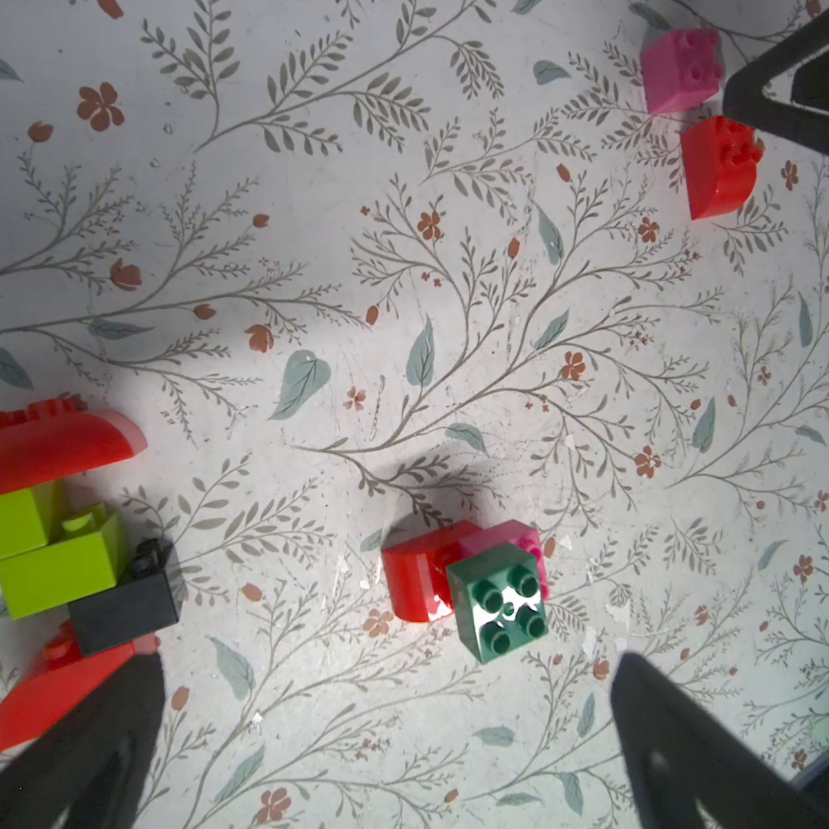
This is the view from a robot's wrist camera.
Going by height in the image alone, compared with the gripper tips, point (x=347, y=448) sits higher.
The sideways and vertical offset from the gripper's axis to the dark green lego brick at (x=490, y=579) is 42 millimeters to the right and 46 millimeters down.
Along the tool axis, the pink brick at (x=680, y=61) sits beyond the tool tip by 238 millimeters.
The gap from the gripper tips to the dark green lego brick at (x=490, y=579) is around 93 millimeters.
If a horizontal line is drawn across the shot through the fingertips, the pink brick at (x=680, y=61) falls above it.
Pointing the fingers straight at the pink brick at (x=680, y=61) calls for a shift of 161 millimeters to the right and 133 millimeters up.
